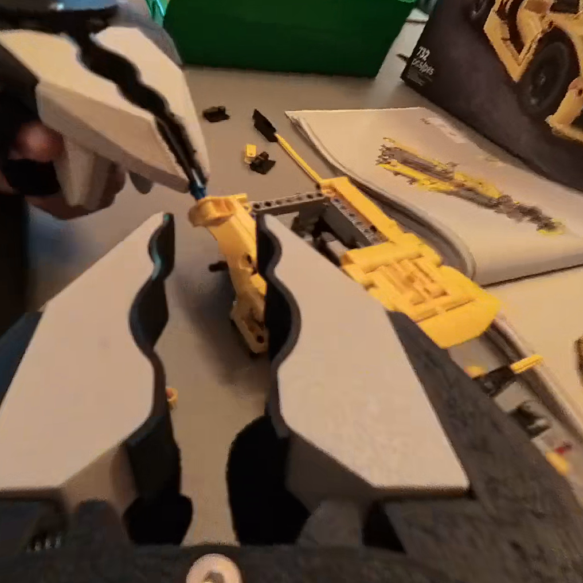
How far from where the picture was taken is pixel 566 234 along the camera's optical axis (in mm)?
381

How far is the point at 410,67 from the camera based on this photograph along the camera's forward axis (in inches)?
23.41

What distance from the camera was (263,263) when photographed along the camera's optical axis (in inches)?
4.97

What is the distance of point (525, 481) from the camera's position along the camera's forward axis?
71 mm

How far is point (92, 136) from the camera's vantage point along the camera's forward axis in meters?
0.146

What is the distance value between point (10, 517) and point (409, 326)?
7.4 centimetres

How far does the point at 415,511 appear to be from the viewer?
0.214 ft

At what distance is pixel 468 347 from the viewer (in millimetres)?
308

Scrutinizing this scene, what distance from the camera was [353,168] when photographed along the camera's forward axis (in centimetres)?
42.0

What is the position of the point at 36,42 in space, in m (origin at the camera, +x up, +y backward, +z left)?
(0.098, -0.161, 0.099)

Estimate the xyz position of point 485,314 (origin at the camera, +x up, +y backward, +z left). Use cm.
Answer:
(-0.9, -22.8, -8.5)

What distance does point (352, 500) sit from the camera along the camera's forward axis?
67mm

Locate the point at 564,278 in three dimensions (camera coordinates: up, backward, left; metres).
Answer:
(0.012, -0.358, -0.186)
